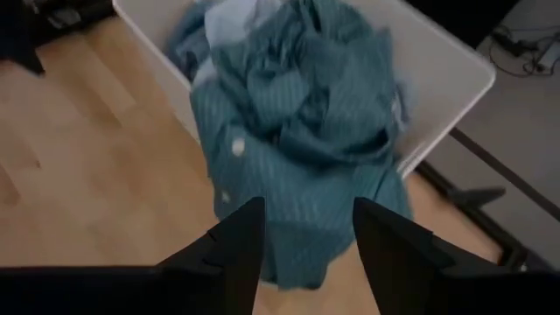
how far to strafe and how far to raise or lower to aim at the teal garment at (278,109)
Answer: left: 1.5 cm / up: 0.0 cm
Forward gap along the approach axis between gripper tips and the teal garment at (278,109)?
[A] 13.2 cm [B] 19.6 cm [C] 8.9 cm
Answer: [B]
